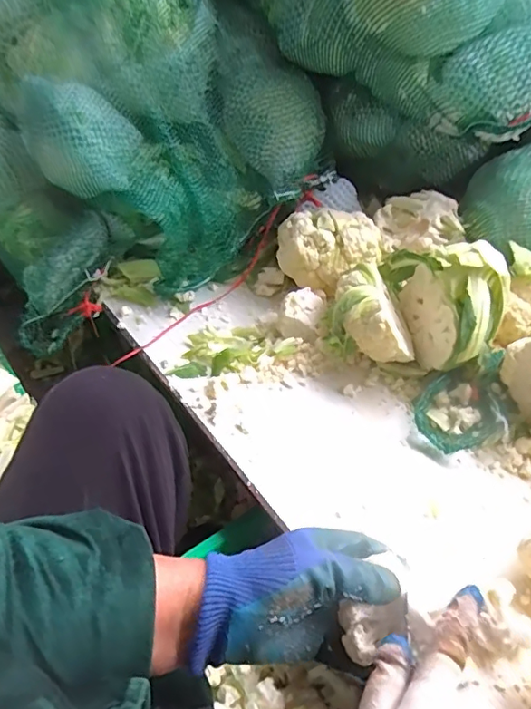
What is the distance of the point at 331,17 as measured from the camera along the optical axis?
2.422ft

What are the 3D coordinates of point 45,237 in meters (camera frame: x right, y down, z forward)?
(-0.359, -0.190, 0.866)

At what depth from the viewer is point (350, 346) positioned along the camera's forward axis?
681 millimetres

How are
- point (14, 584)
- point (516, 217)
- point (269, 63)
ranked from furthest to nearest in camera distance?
point (269, 63) > point (516, 217) > point (14, 584)

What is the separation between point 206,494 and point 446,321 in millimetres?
593

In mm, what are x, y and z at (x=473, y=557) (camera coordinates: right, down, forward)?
(208, 202, 530)

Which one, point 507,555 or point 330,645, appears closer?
point 330,645

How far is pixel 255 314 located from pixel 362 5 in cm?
43.2

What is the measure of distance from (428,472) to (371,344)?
0.165 m

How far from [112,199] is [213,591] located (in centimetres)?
66.0

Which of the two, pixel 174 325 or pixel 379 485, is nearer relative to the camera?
pixel 379 485

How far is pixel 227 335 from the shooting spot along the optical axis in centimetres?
76.4

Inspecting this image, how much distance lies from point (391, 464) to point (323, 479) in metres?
0.084

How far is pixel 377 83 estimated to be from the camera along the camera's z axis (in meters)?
0.812

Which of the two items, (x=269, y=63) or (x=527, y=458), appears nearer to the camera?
(x=527, y=458)

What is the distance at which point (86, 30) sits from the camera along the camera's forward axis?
0.829m

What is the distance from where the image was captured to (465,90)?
2.447 ft

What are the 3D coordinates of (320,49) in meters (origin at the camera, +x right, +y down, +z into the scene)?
(0.082, -0.454, 0.791)

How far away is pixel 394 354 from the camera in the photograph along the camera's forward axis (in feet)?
2.141

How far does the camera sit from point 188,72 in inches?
32.15

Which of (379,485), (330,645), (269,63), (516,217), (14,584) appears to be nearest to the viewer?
(14,584)

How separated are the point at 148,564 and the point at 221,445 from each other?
26.9 centimetres

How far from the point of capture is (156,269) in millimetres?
871
